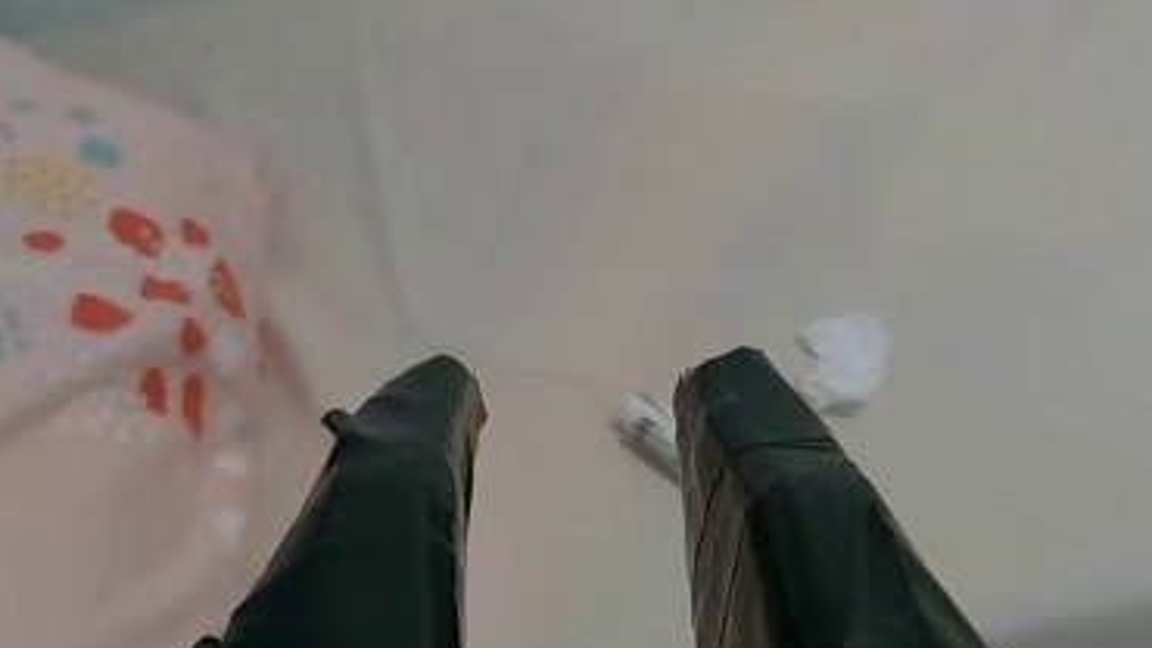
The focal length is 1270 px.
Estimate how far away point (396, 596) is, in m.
0.070
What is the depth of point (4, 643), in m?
0.429
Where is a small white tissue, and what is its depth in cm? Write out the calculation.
Pixel: (851, 347)
Endpoints: (809, 363), (887, 367)
Span in pixels = sqrt((887 - 809)^2 + (367 - 363)^2) = 78 px
Physical span ≈ 3.7 cm
Distance = focal length * physical span / span in pixels = 1270 * 3.7 / 78 = 60.2 cm
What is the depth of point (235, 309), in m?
0.659
